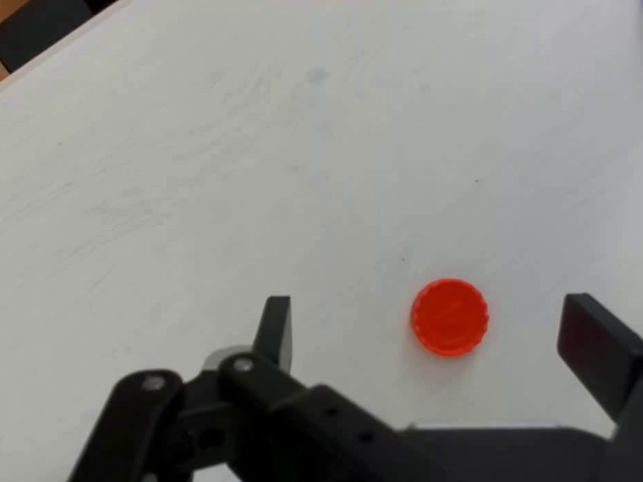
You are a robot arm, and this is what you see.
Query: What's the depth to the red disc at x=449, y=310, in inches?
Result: 8.1 in
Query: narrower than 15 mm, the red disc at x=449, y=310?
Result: no
